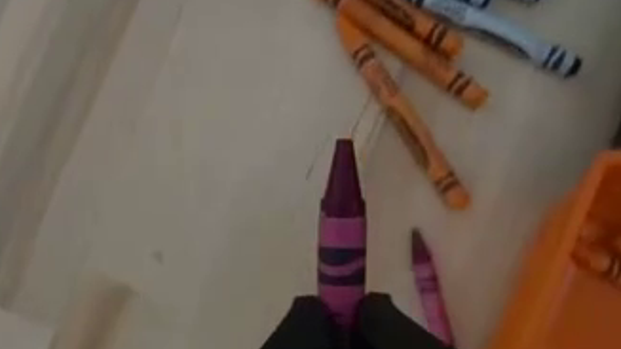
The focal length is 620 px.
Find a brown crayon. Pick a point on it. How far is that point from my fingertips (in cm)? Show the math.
Where the fingertips would meet: pixel (352, 331), depth ≈ 11.0 cm
Brown crayon: pixel (401, 114), depth ≈ 24.4 cm
Forward = object depth − fingertip depth = 24.4 − 11.0 = 13.4 cm
Right of the fingertips ≈ 3.2 cm
Down from the fingertips ≈ -6.2 cm
Total distance = √(forward² + right² + down²) = √(13.4² + 3.2² + (-6.2)²) = 15.1 cm
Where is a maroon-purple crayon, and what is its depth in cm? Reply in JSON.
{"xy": [342, 207], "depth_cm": 10.1}
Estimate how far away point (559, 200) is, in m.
0.252
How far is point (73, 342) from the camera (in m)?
0.247
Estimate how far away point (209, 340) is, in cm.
24.8
